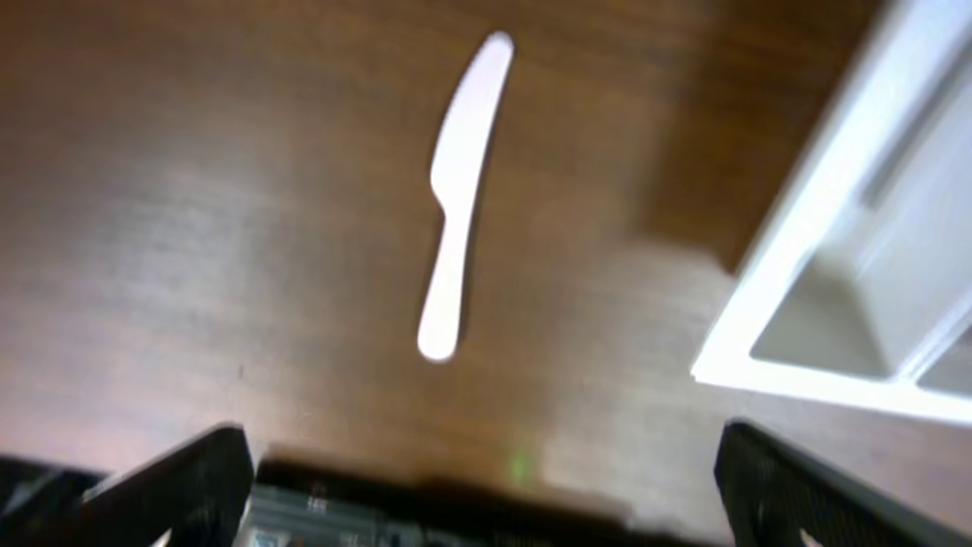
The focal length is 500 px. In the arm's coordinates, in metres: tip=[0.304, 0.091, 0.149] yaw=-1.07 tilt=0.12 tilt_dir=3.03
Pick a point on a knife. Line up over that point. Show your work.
Knife: at (467, 123)
Where the gripper would land: (509, 169)
Error right in the image ≈ -0.019 m
Error up in the image ≈ 0.021 m
Image right, in the arm's axes = (cos(yaw), sin(yaw)) = (cos(-1.07), sin(-1.07)) = (0.480, -0.877)
Image up, in the arm's axes = (-sin(yaw), cos(yaw)) = (0.877, 0.480)
Move = error right * image right + error up * image up = -0.019 * (0.480, -0.877) + 0.021 * (0.877, 0.480) = (0.009, 0.027) m
New position = tip + move = (0.304, 0.091) + (0.009, 0.027) = (0.313, 0.118) m
Distance to move = sqrt(0.009^2 + 0.027^2) = 0.028 m
Lined up to begin with (within 0.02 m)? 0.028 >= 0.02, so no
